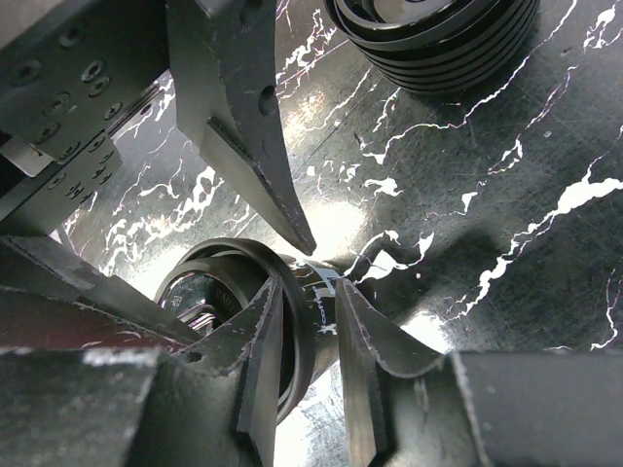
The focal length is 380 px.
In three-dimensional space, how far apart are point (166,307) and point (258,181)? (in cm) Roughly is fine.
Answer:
8
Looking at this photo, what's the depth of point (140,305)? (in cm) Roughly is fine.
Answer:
13
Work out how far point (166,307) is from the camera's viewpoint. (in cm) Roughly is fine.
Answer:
17
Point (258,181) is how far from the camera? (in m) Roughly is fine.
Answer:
0.12
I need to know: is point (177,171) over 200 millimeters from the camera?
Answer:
Yep
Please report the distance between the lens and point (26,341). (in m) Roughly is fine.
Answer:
0.09
